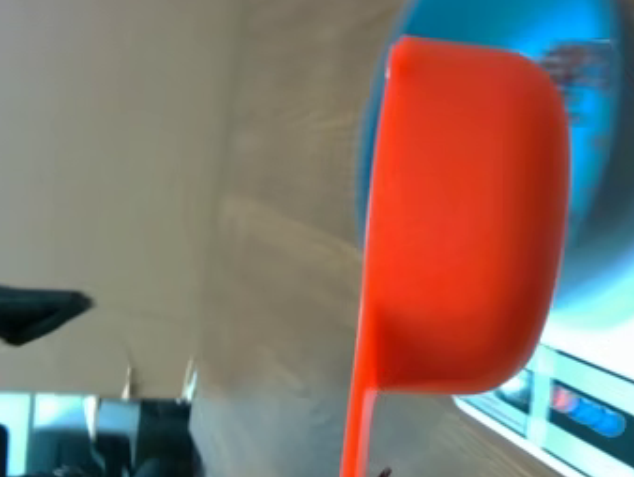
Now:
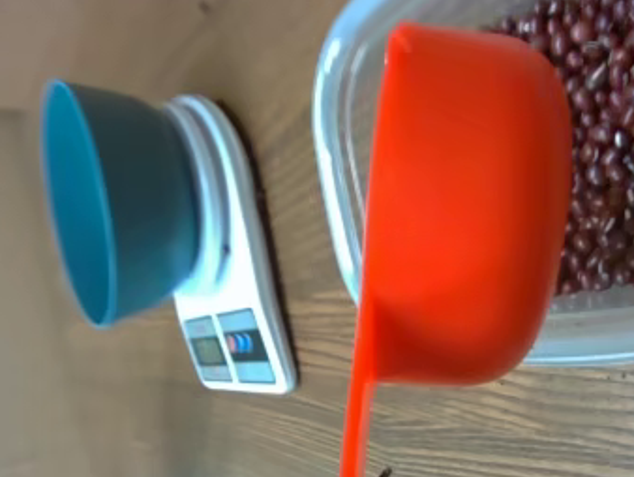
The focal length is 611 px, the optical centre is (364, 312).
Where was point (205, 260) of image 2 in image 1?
[617, 291]
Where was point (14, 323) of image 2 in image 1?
[175, 171]
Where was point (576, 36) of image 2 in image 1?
out of view
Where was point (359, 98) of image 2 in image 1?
out of view
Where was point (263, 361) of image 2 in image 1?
[630, 465]
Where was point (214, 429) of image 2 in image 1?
[430, 445]
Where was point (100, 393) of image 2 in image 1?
[248, 288]
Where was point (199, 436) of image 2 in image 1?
[396, 434]
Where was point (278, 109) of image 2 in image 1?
out of view
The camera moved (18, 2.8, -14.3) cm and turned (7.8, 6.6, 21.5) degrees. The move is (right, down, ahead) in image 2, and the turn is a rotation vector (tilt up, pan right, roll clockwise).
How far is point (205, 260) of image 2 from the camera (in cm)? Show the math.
Match in image 1: (617, 291)
Lens distortion: small
Without the rotation = (617, 291) rotated by (-7.8, -6.6, -21.5) degrees = (530, 297)
Shift in x = 530 − 205 = 325 px
Pixels from centre = 530 − 364 = 166 px
Depth = (focal length × move right − pixels from centre × move ahead) / shift = (611 × 18 − 166 × (-14.3)) / 325 = (10998 − (-2373.8)) / 325 = 13371.8 / 325 = 41.1 cm
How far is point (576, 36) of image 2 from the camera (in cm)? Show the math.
Match in image 1: out of view, so can't triangulate
Estimated depth ≈ 17.6 cm
